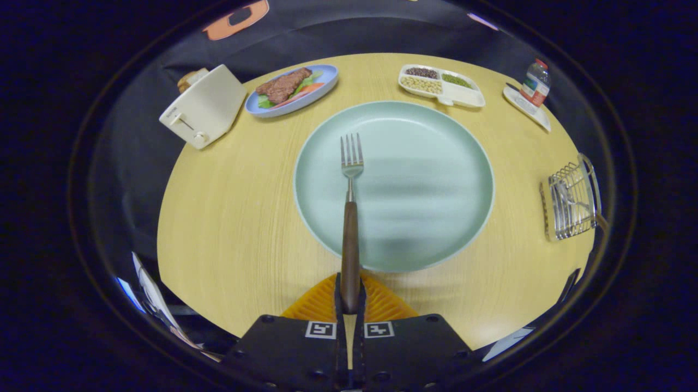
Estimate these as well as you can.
how far apart the pale green plate seen at <436, 136> and the wooden-handled metal fork seen at <350, 218>
Use inches. Round it. Leave out the unit. Answer: 6
Is the wooden-handled metal fork seen at <350, 218> nearer than 3.8 inches to the camera or not? Yes or no? Answer: No
Give the depth of the pale green plate seen at <436, 136> relative to the camera. Use inches. Round it. Leave out the unit. Answer: 8
